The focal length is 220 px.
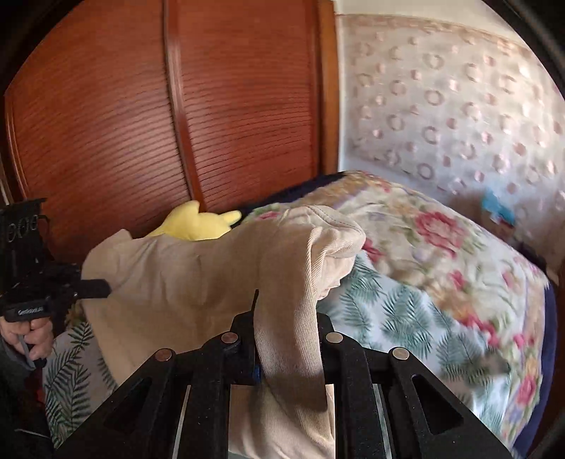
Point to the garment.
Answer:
(198, 278)

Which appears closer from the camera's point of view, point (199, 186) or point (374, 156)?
point (199, 186)

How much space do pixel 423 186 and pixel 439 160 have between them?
0.27 metres

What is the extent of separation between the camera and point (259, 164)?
3.159 ft

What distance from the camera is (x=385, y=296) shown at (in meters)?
0.56

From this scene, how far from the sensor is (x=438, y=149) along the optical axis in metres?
1.20

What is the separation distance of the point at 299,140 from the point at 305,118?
12.9cm

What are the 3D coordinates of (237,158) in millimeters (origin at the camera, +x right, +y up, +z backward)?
(-180, 357, -876)

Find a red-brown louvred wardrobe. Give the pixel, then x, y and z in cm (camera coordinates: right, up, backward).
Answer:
(141, 123), at (-47.3, 40.3, -55.8)

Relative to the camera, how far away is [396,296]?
1.863 feet

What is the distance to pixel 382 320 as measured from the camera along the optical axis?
0.51 m

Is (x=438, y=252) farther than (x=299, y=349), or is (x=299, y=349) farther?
(x=438, y=252)

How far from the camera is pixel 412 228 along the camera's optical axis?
856 mm

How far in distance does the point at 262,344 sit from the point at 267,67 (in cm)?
101.4

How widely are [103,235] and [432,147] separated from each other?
6.574 ft

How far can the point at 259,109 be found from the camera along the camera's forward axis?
0.82 meters

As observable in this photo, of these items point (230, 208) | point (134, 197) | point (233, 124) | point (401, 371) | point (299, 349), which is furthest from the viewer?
point (230, 208)

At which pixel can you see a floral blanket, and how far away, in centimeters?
(441, 247), 75.1 centimeters

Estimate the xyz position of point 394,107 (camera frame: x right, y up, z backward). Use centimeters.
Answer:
(88.7, 104.3, -129.8)

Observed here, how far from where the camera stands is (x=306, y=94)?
919 millimetres
